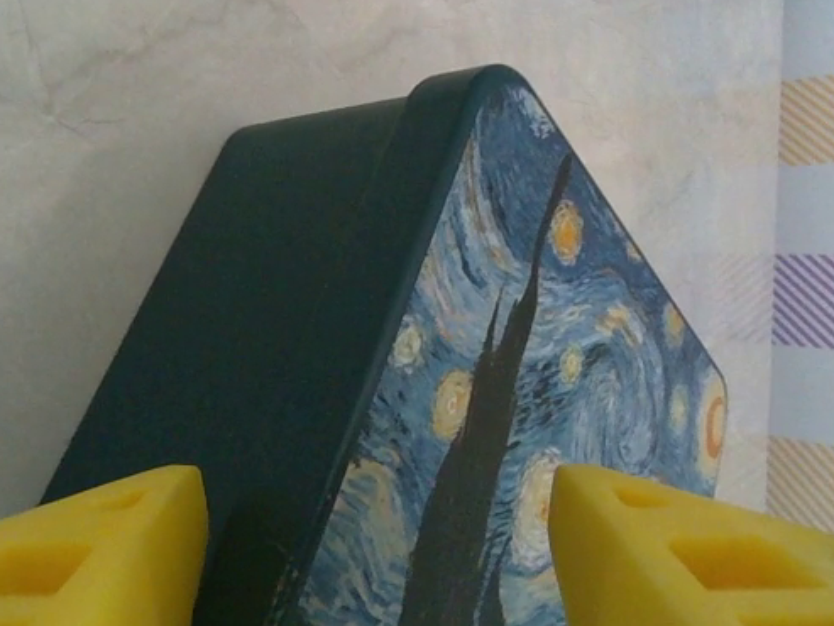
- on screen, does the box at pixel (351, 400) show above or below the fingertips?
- Above.
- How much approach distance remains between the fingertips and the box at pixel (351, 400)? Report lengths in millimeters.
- 5 mm.
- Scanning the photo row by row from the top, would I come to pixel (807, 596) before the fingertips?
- No.
